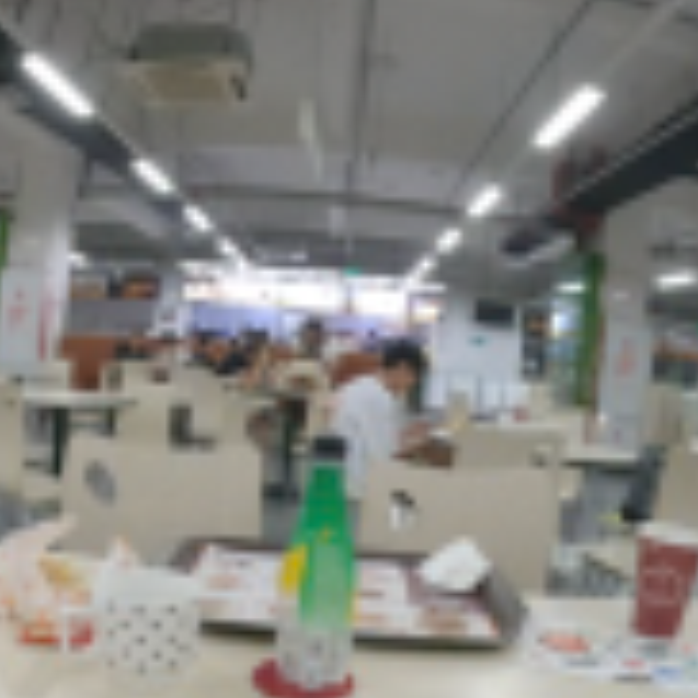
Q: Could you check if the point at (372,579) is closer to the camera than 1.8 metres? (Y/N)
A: Y.
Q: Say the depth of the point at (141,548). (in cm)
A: 101.2 centimetres.
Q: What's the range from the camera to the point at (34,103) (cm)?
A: 442.0 centimetres.
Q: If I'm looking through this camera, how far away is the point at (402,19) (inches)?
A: 169.2 inches.
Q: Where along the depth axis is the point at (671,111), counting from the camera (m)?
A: 4.922 metres.
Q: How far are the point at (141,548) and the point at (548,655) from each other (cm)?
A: 67.5 centimetres.
